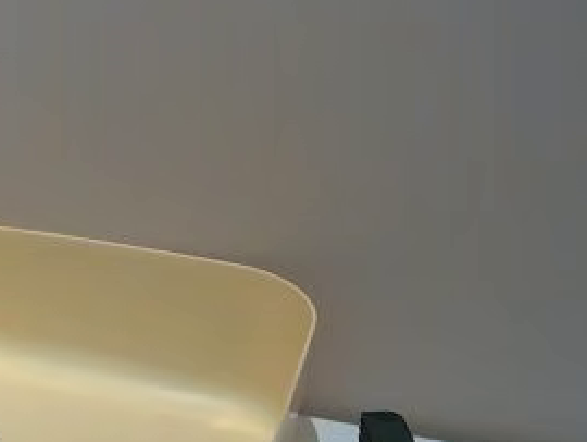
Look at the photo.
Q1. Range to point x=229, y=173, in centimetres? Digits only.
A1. 43.3

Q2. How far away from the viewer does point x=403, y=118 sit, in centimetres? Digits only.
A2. 41.2

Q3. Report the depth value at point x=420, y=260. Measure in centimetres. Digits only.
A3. 43.9

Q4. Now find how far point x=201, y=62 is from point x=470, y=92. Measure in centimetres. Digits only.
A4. 12.5

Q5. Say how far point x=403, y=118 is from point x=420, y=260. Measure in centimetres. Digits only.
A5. 7.3

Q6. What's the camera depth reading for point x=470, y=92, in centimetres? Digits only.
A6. 40.4

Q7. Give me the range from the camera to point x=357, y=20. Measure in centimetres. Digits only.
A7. 39.6

